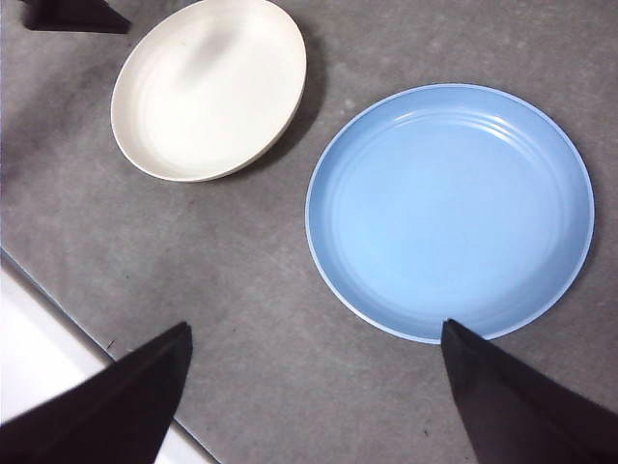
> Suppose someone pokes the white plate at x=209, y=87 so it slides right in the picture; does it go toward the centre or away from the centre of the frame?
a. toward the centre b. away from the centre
a. toward the centre
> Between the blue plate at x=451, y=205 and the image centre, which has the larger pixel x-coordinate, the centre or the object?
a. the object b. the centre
a. the object
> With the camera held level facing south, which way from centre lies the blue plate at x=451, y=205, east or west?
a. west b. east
a. west
